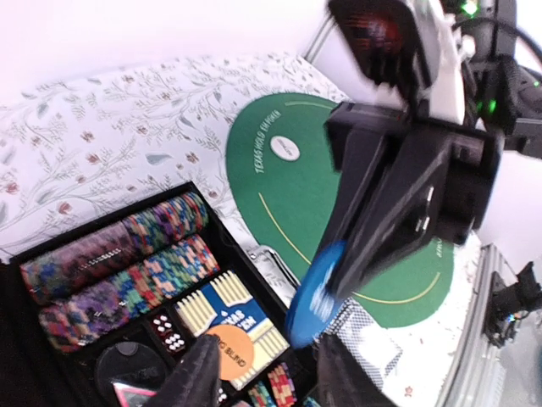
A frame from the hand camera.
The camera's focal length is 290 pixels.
The blue button disc seen at (315, 298) and the spot at (33, 272): which is further from the camera?
(A) the spot at (33, 272)
(B) the blue button disc seen at (315, 298)
-> A
How far is the green mat seen at (279, 195) from me, looking through this camera?
(A) 0.809 m
(B) 3.623 m
(C) 1.712 m
(D) 0.383 m
-> D
distance camera the spot at (129, 351)
(A) 0.197 m
(B) 0.598 m
(C) 0.113 m
(D) 0.343 m
-> A
I'm checking: the spot at (426, 381) further than 0.2 m from the camera?
(A) No
(B) Yes
-> B
please estimate depth for the spot at (373, 141)
(A) 0.130 m
(B) 0.090 m
-> A
How far from the camera would you say the spot at (364, 326) is?
(A) 0.938 m
(B) 0.279 m
(C) 0.512 m
-> B
